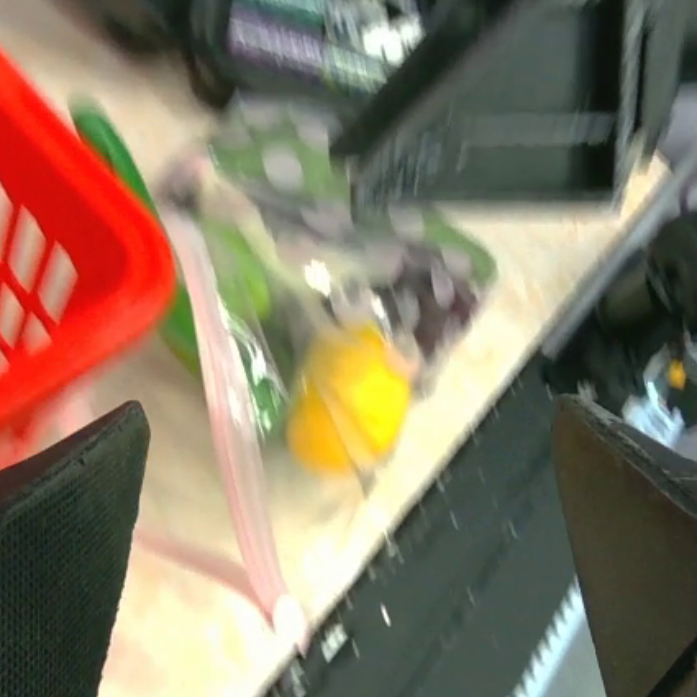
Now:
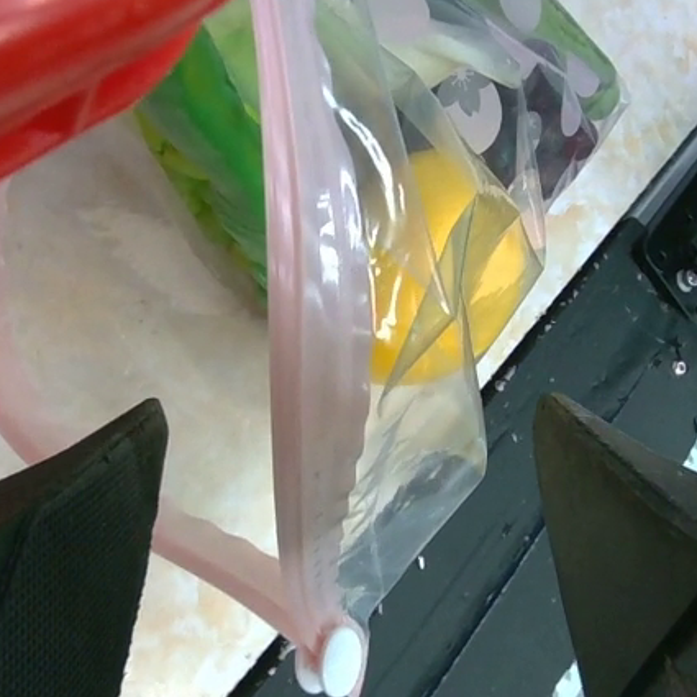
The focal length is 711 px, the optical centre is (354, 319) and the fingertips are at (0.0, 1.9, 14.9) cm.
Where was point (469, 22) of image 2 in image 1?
[351, 248]
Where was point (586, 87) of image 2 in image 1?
[461, 268]
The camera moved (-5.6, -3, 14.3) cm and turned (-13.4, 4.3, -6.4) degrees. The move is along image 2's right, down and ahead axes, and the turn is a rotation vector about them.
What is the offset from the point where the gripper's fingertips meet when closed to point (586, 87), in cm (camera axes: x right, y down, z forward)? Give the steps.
Same point in image 1: (461, 268)
Lens distortion: small
With the camera's turn undone = (461, 268) rotated by (13.4, -4.3, 6.4) degrees = (425, 106)
Parallax in x = 425 - 586 = -161 px
Pixels from centre = 425 - 354 = 71 px
Depth = (focal length * move right - pixels from centre * move ahead) / parallax = (711 * (-5.6) - 71 * 14.3) / (-161) = (-3981.6 - 1015.3) / (-161) = -4996.9 / (-161) = 31.0 cm
Right of the camera = (x - centre x) * depth / focal length = (586 - 354) * 31.0 / 711 = 10.1 cm
Down from the camera = (y - centre y) * depth / focal length = (87 - 319) * 31.0 / 711 = -10.1 cm
Offset = (right, down, depth) - fingertips = (10.1, -10.1, 31.0) - (0.0, 1.9, 14.9) = (10.1, -12.0, 16.1) cm
If I closed now, would that point be between the fingertips? no
